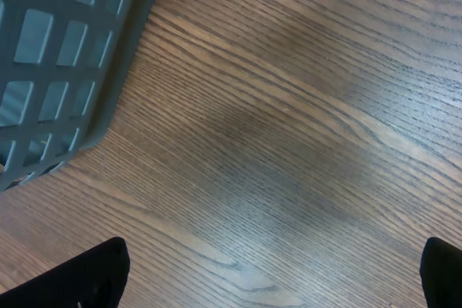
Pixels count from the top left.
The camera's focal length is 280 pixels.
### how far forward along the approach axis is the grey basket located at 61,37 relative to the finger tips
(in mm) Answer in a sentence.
For the fingertips to be even with the grey basket located at 61,37, the arm must advance 84 mm.

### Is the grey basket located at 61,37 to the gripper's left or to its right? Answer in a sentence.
The lateral correction needed for the grey basket located at 61,37 is to the left.

